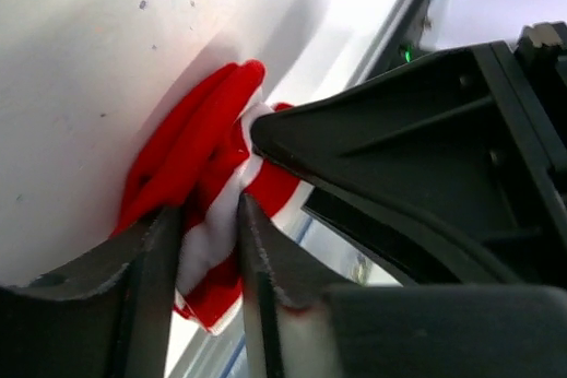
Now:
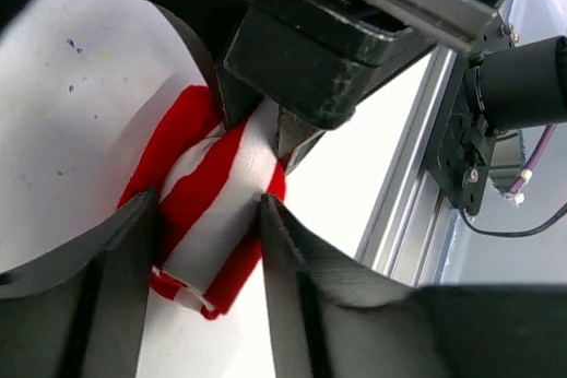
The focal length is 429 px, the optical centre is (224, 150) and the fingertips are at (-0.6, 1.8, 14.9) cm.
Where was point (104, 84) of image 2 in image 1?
[173, 6]
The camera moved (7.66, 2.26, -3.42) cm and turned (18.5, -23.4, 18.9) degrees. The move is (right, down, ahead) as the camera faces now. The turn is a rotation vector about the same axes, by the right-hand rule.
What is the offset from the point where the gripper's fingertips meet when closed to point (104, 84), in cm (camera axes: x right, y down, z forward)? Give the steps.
Match in image 1: (173, 6)
Lens distortion: small
With the camera's turn undone = (173, 6) rotated by (-18.5, 23.4, -18.9) degrees = (328, 142)
Parallax in x = 328 − 104 = 224 px
Pixels from centre = 328 − 224 = 104 px
Depth = (focal length × move right − pixels from centre × move ahead) ÷ parallax = (429 × 7.66 − 104 × (-3.42)) ÷ 224 = (3286.14 − (-355.68)) ÷ 224 = 3641.82 ÷ 224 = 16.3 cm
Right of the camera = (x − centre x) × depth ÷ focal length = (104 − 224) × 16.3 ÷ 429 = -4.6 cm
Down from the camera = (y − centre y) × depth ÷ focal length = (84 − 150) × 16.3 ÷ 429 = -2.5 cm
Offset = (right, down, depth) − fingertips = (-4.6, -2.5, 16.3) − (-0.6, 1.8, 14.9) = (-4.0, -4.3, 1.4) cm
Between the fingers? no
